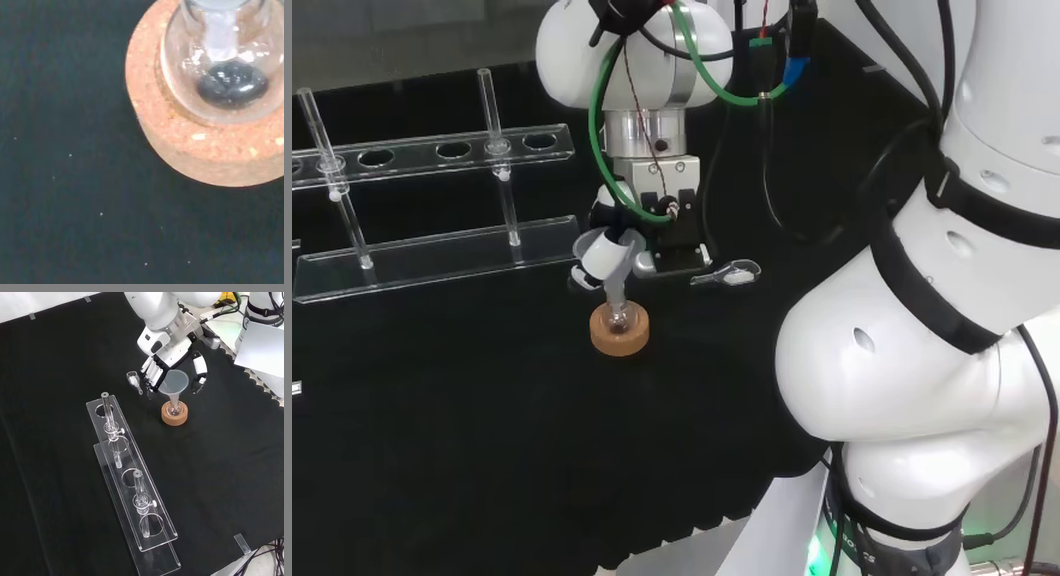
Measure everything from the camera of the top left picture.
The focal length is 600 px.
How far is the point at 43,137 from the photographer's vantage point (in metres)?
0.246

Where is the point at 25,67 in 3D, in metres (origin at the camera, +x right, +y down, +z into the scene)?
(-0.050, -0.032, 0.260)

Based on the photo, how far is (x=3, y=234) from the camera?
0.762 feet

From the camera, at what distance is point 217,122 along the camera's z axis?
8.31 inches

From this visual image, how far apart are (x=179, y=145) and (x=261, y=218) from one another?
4.2cm

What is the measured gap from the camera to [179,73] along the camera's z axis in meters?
0.213

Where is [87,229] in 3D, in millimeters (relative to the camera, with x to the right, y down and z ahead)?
(-21, 33, 228)

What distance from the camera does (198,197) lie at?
226mm

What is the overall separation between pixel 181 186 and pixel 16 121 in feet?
0.247

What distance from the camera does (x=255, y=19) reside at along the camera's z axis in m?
0.189

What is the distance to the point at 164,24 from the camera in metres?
0.227

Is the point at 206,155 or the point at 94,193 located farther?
the point at 94,193

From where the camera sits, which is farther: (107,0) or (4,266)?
(107,0)

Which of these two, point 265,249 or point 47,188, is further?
point 47,188

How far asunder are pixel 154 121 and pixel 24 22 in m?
0.091

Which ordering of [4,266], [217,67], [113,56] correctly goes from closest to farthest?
[217,67] → [4,266] → [113,56]

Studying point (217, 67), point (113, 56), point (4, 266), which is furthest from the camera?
point (113, 56)

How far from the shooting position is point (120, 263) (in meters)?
0.221

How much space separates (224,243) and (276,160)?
36 millimetres

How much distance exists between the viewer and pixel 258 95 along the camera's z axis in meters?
0.209

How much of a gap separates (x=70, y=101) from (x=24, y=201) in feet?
0.150

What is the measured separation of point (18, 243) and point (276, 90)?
11.2 cm

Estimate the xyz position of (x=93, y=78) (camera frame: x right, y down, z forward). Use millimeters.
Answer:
(-20, -27, 253)
